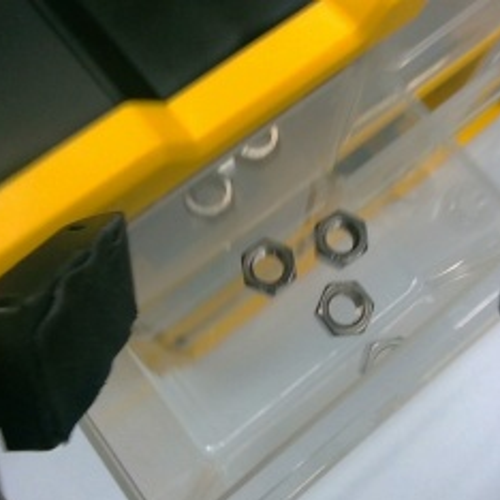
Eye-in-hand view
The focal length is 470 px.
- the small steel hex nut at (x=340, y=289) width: 5.0 cm
